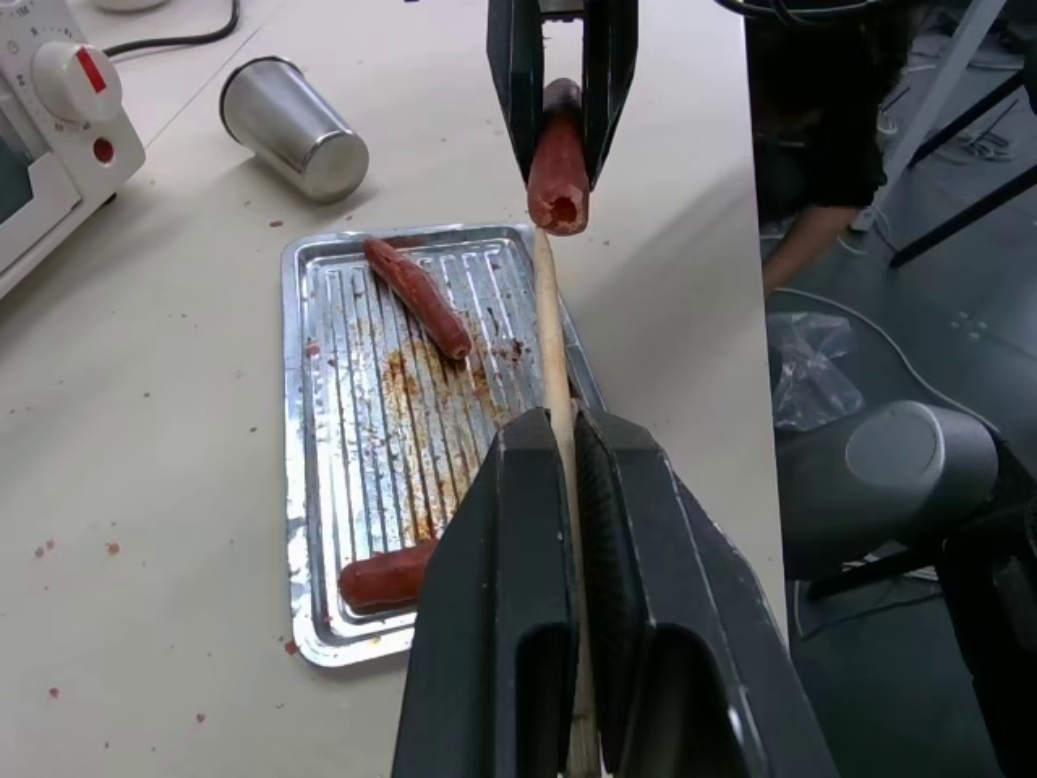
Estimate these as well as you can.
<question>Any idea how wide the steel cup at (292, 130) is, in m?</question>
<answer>Probably around 0.052 meters.</answer>
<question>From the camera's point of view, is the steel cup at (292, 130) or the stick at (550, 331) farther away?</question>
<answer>The steel cup is more distant.</answer>
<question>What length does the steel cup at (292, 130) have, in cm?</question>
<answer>I'd put the steel cup at (292, 130) at 10.1 centimeters.</answer>
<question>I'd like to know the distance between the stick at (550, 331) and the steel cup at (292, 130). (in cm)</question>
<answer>They're about 30.2 centimeters apart.</answer>
